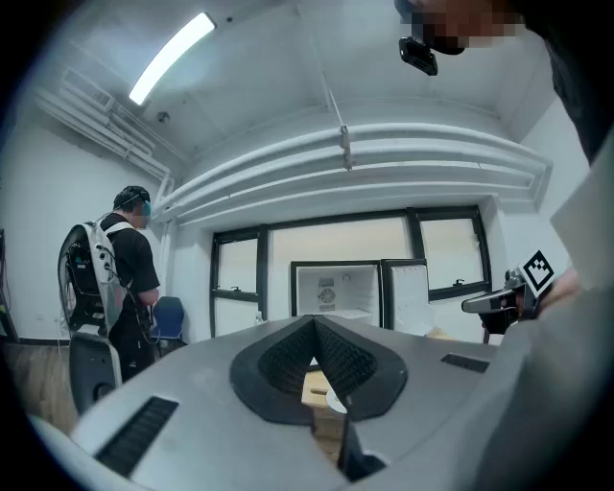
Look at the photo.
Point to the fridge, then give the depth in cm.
<336, 288>, 79.2 centimeters
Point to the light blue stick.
Not in view.
